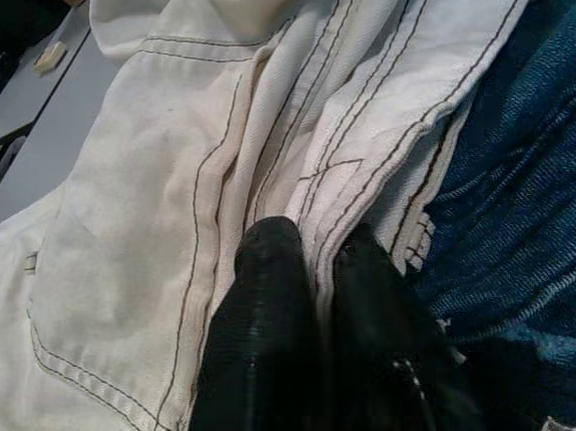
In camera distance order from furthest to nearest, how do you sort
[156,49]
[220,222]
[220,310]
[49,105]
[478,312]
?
[49,105]
[156,49]
[220,222]
[478,312]
[220,310]

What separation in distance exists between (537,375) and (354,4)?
114 millimetres

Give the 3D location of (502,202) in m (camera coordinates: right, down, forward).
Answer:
(0.051, -0.003, 0.098)

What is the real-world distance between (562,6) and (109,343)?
0.153 meters

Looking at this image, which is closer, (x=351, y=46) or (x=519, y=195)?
(x=519, y=195)

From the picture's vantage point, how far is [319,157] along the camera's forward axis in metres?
0.102

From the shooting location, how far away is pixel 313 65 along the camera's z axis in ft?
0.427

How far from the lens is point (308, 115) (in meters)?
0.126

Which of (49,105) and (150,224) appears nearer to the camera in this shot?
(150,224)

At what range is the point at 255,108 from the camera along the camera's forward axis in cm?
12.8

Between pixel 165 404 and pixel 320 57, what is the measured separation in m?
0.110

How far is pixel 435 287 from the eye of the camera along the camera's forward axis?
3.84 inches

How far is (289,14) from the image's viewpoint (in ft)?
0.466

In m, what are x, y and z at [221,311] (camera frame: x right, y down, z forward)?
(-0.011, 0.016, 0.066)

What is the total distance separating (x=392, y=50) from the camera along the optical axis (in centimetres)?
11.6

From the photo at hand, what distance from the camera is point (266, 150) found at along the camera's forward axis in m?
0.127

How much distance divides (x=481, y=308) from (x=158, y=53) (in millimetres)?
145

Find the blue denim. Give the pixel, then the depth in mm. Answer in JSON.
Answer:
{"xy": [516, 168], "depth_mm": 98}
